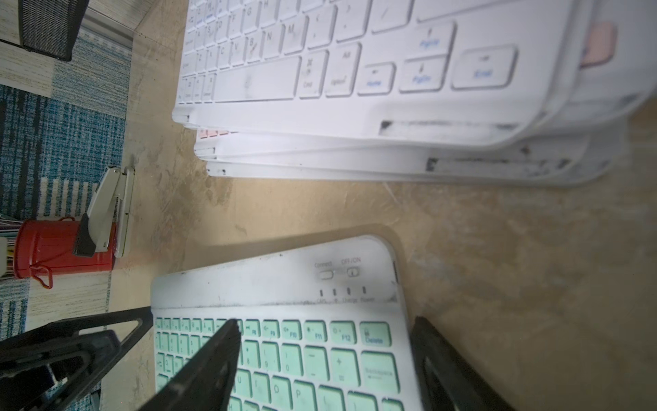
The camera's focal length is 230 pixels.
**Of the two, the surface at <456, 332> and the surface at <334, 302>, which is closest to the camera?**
the surface at <456, 332>

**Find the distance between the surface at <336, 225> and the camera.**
~12.6 centimetres

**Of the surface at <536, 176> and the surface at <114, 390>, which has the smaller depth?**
the surface at <536, 176>

